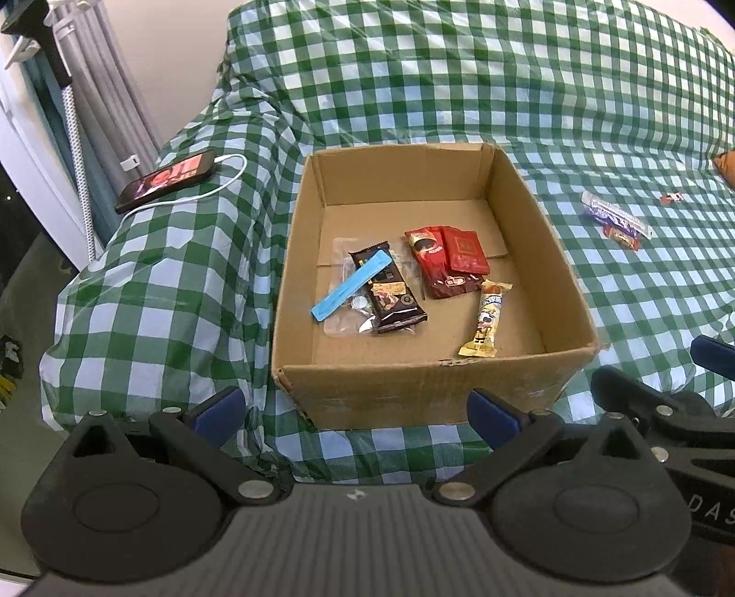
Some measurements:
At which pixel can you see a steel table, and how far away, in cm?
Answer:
There isn't a steel table in this view.
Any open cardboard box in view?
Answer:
yep
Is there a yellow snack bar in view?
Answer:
yep
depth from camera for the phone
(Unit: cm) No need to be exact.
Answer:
Its depth is about 39 cm.
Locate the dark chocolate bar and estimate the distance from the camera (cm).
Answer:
[391, 290], 38 cm
